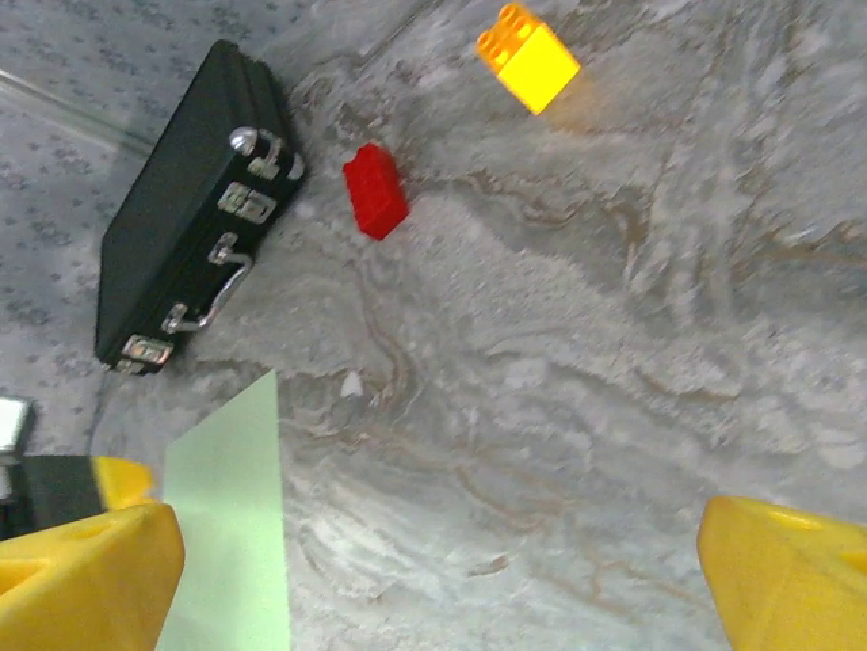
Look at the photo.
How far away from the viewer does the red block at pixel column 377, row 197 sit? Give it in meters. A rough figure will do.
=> 0.35 m
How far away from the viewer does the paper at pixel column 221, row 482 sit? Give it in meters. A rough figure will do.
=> 0.43 m
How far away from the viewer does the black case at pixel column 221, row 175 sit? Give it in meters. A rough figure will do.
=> 0.42 m
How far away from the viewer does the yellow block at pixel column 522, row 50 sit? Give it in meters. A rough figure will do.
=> 0.26 m
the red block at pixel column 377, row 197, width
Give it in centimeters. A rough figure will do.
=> 3 cm
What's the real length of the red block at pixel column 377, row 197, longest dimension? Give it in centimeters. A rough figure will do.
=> 6 cm
